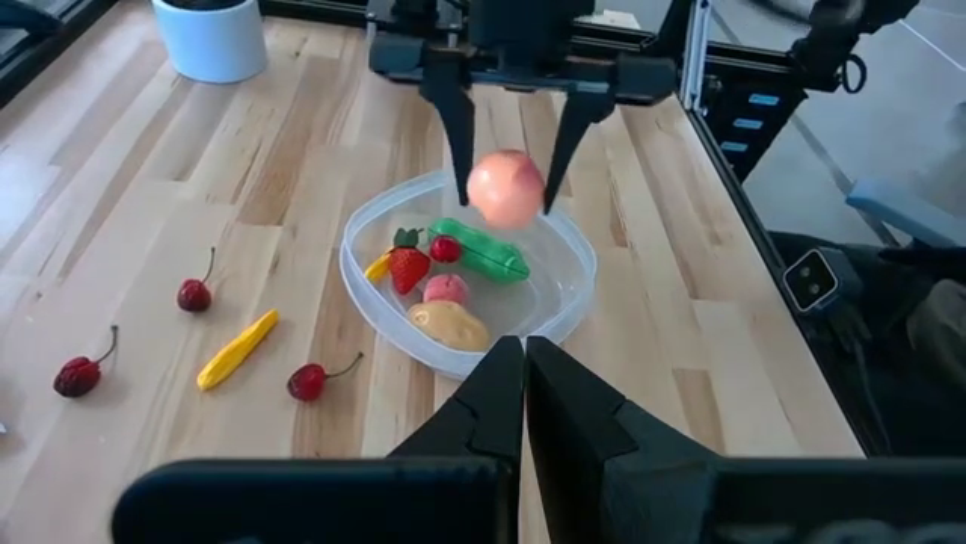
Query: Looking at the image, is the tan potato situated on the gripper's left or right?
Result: Left.
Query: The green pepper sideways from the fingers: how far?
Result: Left 1.5 centimeters.
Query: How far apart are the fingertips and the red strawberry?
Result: ~26.4 centimeters.
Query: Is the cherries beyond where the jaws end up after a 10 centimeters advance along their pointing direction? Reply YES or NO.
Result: YES.
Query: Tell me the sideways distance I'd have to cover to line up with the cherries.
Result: Left 21.7 centimeters.
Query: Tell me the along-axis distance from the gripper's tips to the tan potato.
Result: ~20.3 centimeters.
